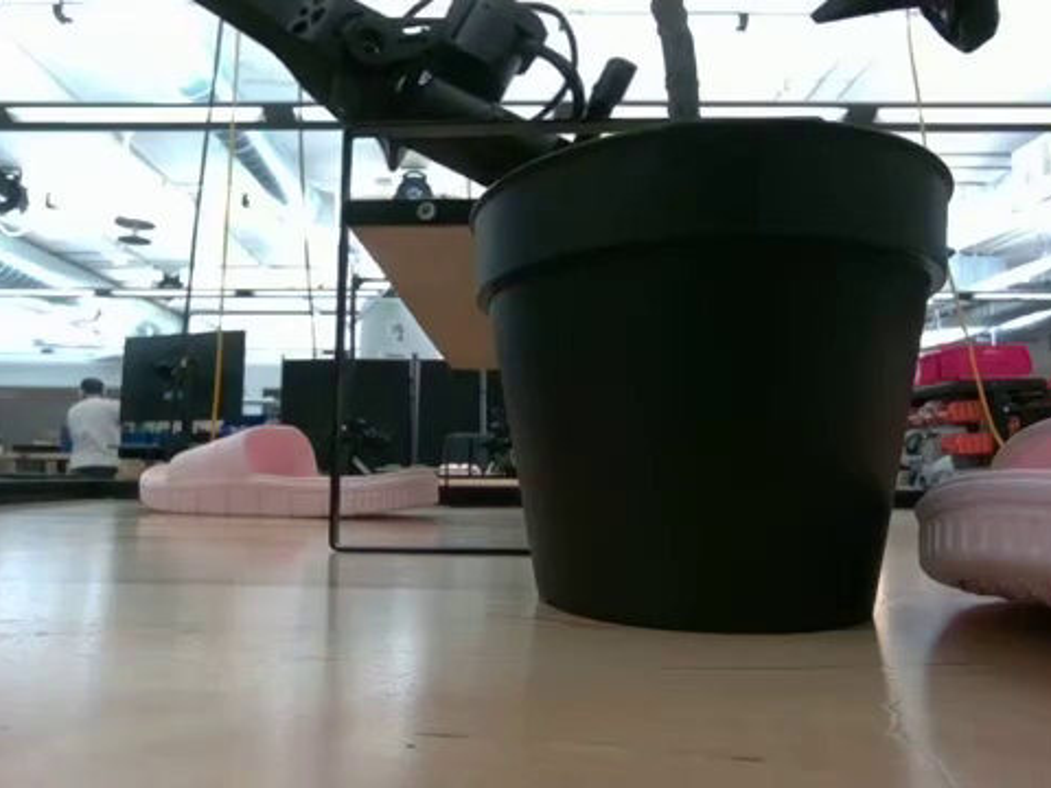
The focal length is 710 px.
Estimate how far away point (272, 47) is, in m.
0.495
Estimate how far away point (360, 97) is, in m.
0.484
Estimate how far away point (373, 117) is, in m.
0.515
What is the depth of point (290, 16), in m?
0.480
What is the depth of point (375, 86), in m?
0.487
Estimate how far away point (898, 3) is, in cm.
47.1
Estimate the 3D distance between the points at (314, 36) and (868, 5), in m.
0.368
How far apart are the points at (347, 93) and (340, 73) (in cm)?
1.3
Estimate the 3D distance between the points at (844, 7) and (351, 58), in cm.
33.2
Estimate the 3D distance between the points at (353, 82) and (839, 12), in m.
0.331
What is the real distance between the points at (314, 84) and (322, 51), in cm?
3.4
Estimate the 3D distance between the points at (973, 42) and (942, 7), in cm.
4.6
